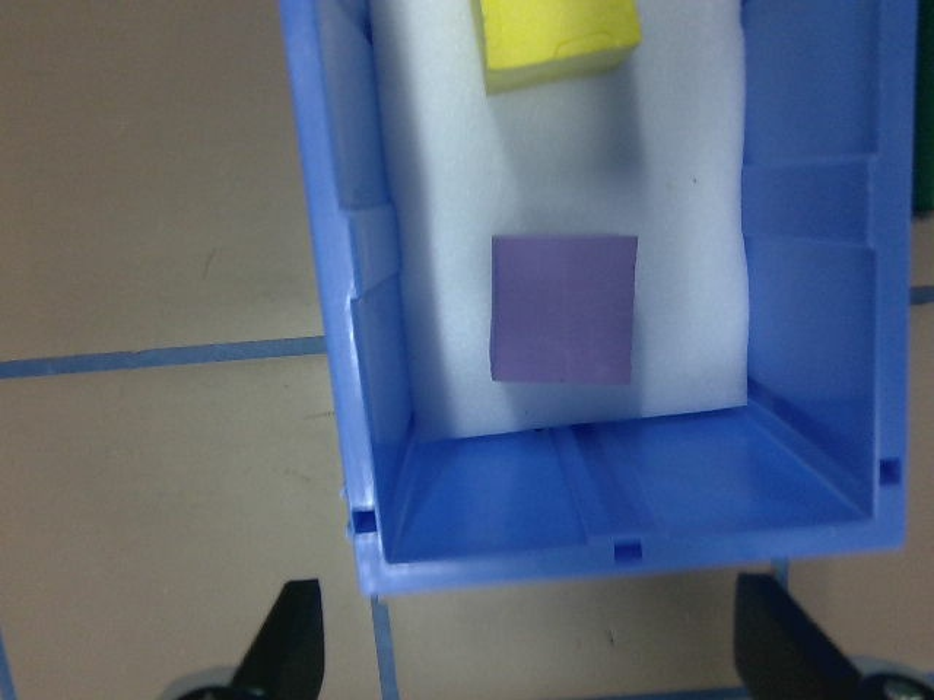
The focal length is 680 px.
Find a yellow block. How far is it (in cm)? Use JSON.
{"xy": [536, 40], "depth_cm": 25.7}
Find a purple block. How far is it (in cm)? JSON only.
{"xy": [562, 288], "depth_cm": 27.8}
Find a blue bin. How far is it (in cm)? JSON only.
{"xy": [790, 474], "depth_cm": 28.5}
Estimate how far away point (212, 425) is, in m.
0.386
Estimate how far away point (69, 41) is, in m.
0.346
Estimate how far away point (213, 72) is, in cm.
34.7
